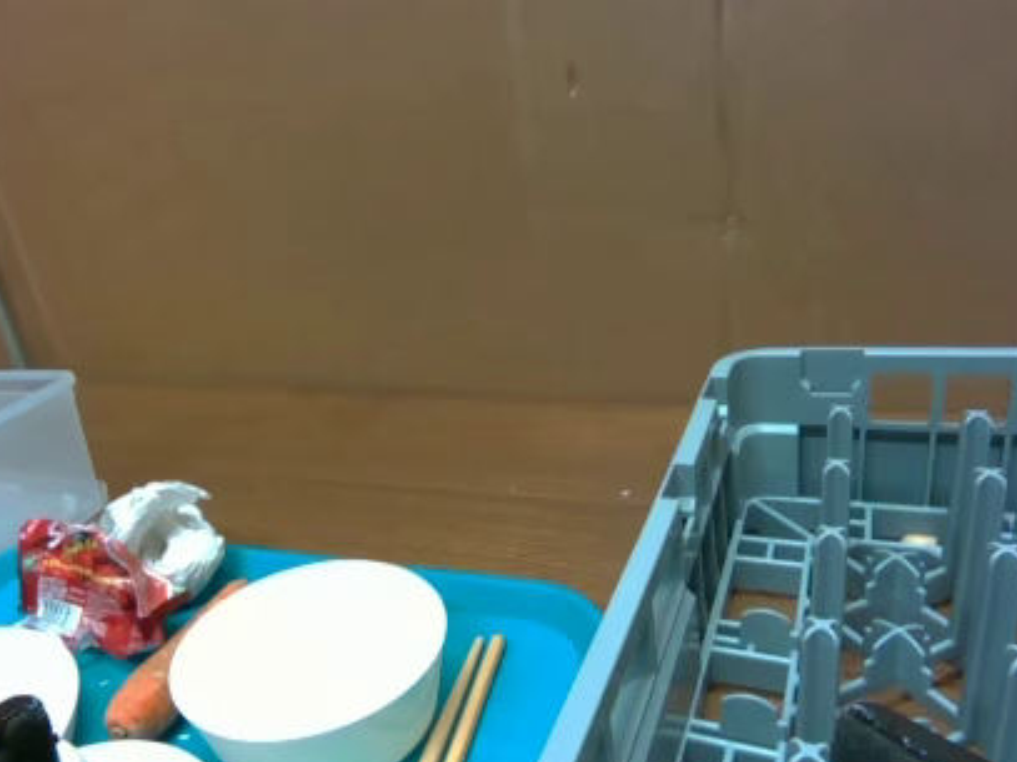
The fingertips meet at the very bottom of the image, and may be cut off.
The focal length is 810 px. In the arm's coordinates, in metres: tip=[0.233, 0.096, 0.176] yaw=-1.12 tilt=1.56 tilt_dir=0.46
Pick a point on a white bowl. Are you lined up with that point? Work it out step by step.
White bowl: pixel (306, 670)
Spot straight below the gripper: below the picture
Offset right in the picture ~ -0.084 m
Offset up in the picture ~ 0.199 m
Picture right, in the arm's axes = (cos(yaw), sin(yaw)) = (cos(-1.12), sin(-1.12)) = (0.436, -0.900)
Picture up, in the arm's axes = (-sin(yaw), cos(yaw)) = (0.900, 0.436)
Move = offset right * picture right + offset up * picture up = -0.084 * (0.436, -0.900) + 0.199 * (0.900, 0.436) = (0.142, 0.162) m
New position = tip + move = (0.233, 0.096) + (0.142, 0.162) = (0.375, 0.258) m
Distance to move = sqrt(0.142**2 + 0.162**2) = 0.215 m
Lined up (within 0.02 m)? 0.215 >= 0.02, so no
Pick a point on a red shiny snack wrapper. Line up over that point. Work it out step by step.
Red shiny snack wrapper: pixel (93, 600)
Spot straight below the gripper: below the picture
Offset right in the picture ~ -0.227 m
Offset up in the picture ~ 0.301 m
Picture right, in the arm's axes = (cos(yaw), sin(yaw)) = (cos(-1.12), sin(-1.12)) = (0.436, -0.900)
Picture up, in the arm's axes = (-sin(yaw), cos(yaw)) = (0.900, 0.436)
Move = offset right * picture right + offset up * picture up = -0.227 * (0.436, -0.900) + 0.301 * (0.900, 0.436) = (0.172, 0.336) m
New position = tip + move = (0.233, 0.096) + (0.172, 0.336) = (0.405, 0.432) m
Distance to move = sqrt(0.172**2 + 0.336**2) = 0.377 m
Lined up to begin with (within 0.02 m)? 0.377 >= 0.02, so no
